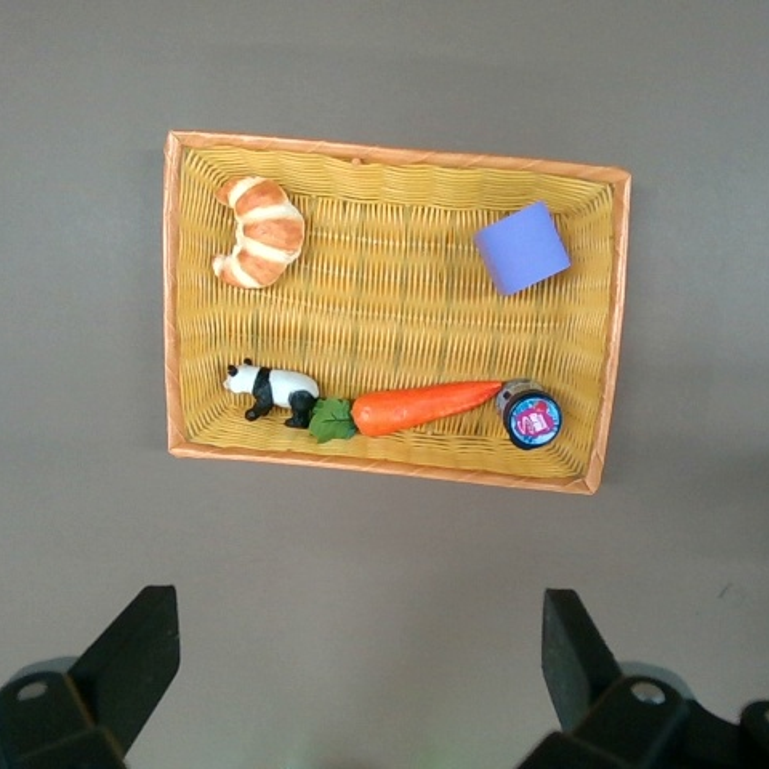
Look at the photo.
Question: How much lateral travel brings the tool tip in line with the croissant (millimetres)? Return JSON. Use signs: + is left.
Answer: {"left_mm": 102}

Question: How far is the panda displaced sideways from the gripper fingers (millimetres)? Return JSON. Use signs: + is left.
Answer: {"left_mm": 90}

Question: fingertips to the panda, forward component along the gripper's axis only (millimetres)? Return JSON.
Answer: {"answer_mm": 421}

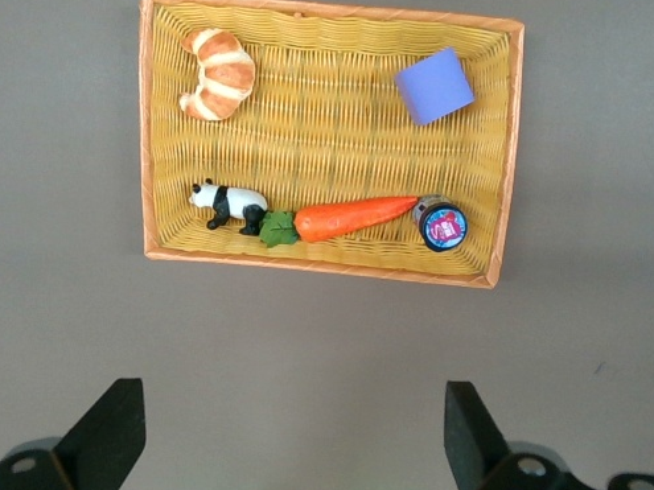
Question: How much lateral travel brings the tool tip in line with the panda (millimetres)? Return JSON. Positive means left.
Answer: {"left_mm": 83}

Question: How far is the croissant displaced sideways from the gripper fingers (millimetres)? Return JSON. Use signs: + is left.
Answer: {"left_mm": 97}

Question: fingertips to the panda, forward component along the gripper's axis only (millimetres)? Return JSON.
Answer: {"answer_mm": 426}

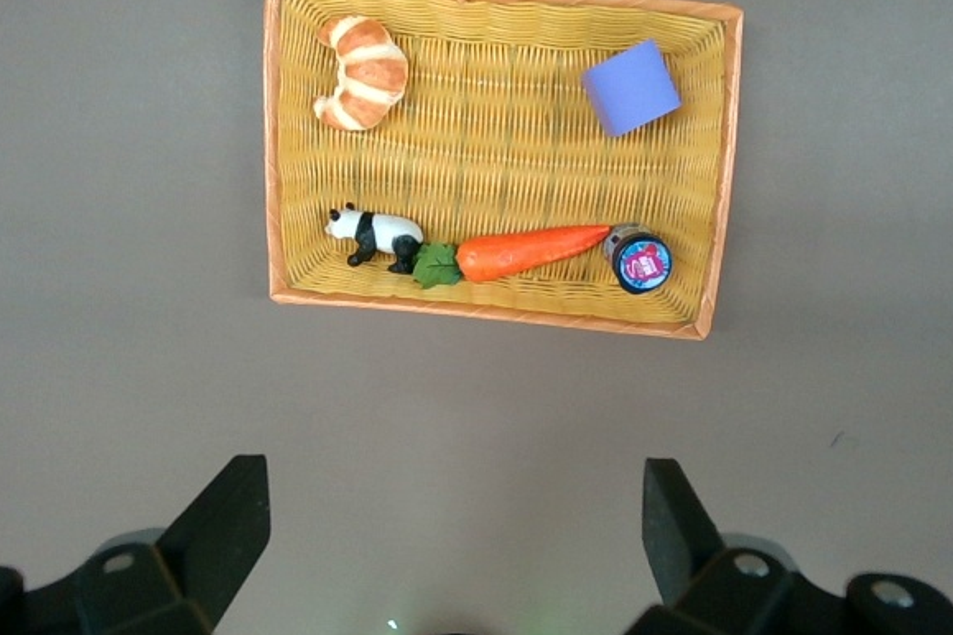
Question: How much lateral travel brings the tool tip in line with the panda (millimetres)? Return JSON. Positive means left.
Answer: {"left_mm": 80}

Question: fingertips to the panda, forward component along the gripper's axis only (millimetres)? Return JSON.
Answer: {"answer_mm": 426}

